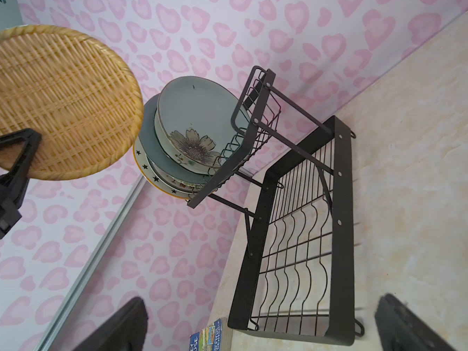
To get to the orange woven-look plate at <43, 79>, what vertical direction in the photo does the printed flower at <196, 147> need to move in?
up
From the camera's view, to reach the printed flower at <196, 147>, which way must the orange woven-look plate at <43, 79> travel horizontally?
right
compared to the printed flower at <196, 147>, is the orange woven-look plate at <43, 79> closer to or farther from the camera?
closer
